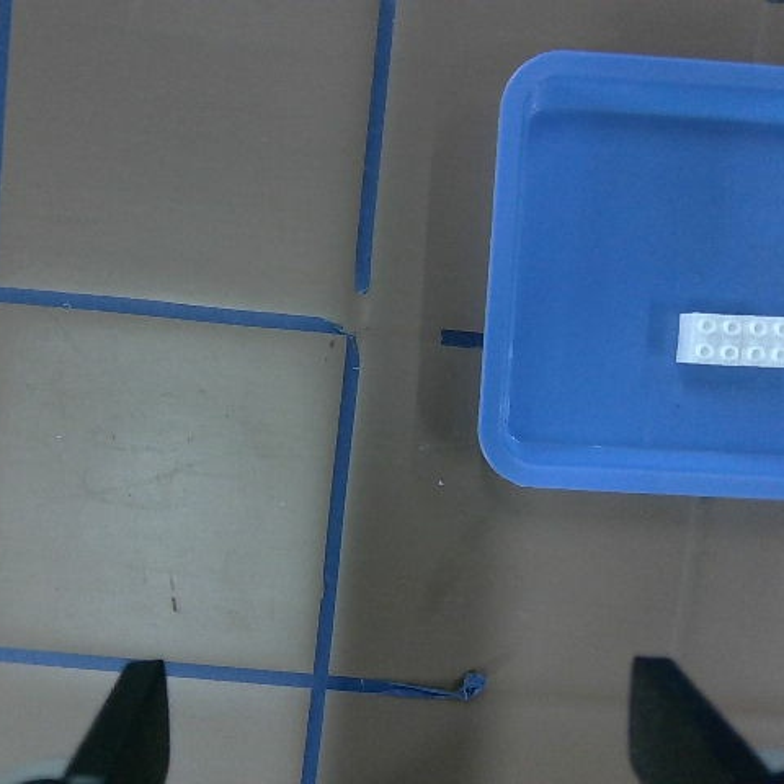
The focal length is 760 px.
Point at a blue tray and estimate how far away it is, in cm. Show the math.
Location: (668, 188)
Edges: (669, 491), (690, 61)
Size in pixels = sqrt((690 - 669)^2 + (491 - 61)^2) = 431 px
Real size ≈ 26.3 cm
Distance = focal length * real size / size in pixels = 760 * 26.3 / 431 = 46.4 cm
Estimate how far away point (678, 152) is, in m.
0.491
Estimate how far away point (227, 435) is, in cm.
50.0
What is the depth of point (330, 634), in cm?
51.1
